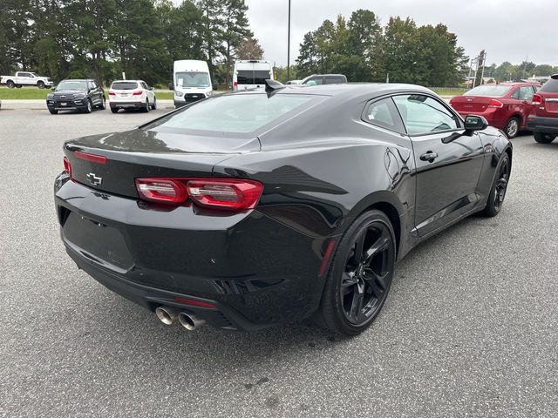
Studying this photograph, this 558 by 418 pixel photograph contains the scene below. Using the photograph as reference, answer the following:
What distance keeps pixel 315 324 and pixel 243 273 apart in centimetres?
74

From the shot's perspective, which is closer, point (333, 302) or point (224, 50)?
point (333, 302)

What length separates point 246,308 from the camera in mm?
1917

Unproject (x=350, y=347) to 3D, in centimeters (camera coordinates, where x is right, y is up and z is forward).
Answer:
(41, -79, 238)

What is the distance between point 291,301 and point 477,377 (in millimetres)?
1027

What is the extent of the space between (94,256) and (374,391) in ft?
5.21

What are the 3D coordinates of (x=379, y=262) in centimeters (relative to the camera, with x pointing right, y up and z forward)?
(64, -34, 264)

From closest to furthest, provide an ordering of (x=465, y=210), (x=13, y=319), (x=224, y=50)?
(x=13, y=319) → (x=465, y=210) → (x=224, y=50)

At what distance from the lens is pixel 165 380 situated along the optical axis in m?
2.11

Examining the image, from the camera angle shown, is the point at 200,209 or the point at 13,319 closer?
the point at 200,209

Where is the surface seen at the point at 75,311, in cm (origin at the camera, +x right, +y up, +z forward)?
(-134, -67, 275)

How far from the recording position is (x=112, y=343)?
7.91 feet

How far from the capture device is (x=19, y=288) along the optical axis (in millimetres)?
3016

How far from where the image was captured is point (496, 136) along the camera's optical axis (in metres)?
4.34

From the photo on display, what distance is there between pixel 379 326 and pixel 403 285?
639mm

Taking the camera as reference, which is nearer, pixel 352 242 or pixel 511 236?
pixel 352 242

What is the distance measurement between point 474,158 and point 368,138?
67.1 inches

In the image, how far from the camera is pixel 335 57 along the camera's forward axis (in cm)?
7662

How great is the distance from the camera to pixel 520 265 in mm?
3445

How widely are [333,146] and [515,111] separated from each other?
1043 cm

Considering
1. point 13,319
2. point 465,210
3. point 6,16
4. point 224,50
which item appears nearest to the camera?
point 13,319

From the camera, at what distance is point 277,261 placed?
1.94m

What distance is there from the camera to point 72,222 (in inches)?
92.9
